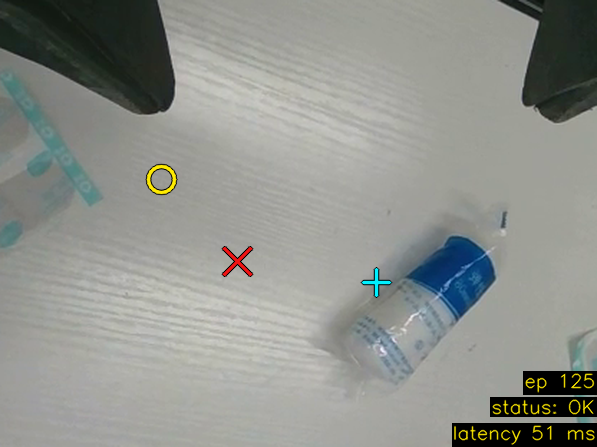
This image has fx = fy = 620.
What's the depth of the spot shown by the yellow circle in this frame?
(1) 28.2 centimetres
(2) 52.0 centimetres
1

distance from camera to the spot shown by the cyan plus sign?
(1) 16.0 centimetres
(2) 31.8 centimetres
2

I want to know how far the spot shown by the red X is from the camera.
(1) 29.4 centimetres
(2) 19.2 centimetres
1

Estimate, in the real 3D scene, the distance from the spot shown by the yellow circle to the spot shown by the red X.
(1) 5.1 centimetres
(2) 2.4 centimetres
1

